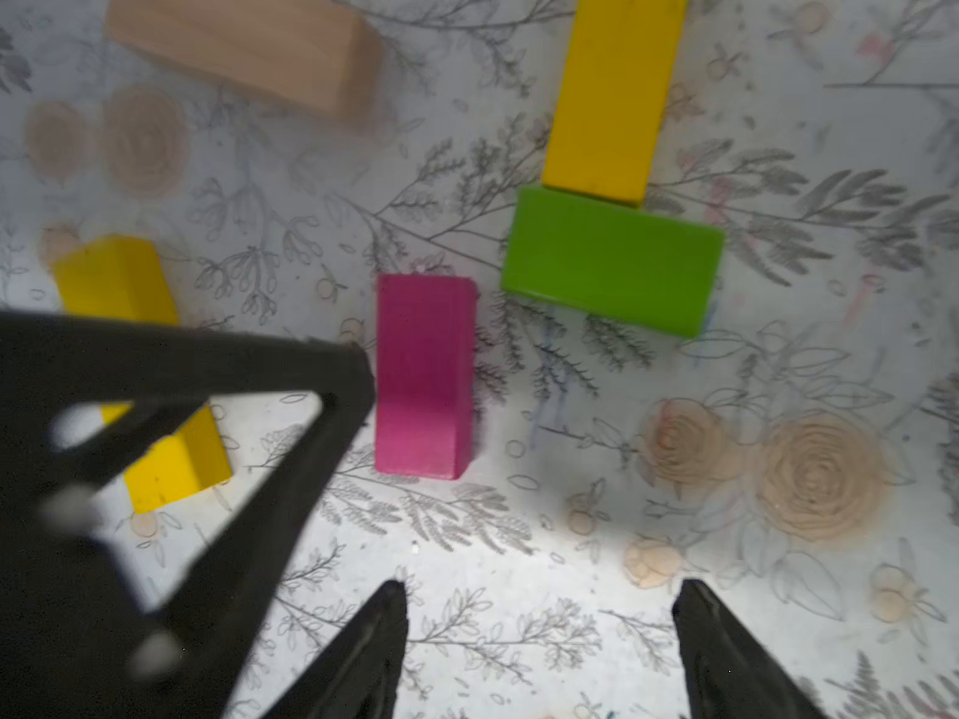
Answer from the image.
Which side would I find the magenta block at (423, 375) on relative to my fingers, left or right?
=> Left
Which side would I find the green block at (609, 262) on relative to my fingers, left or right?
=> Right
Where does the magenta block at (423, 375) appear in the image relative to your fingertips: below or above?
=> Above
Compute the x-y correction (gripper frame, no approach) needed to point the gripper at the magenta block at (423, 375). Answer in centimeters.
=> Left: 3.8cm / up: 2.8cm
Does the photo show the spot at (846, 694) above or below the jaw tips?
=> Below
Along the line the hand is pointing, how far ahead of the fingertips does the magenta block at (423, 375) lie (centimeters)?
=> Roughly 5.2cm
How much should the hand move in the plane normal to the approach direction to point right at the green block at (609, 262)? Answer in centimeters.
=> Right: 1.8cm / up: 6.0cm
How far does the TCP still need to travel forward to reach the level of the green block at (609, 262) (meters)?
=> Roughly 0.056m
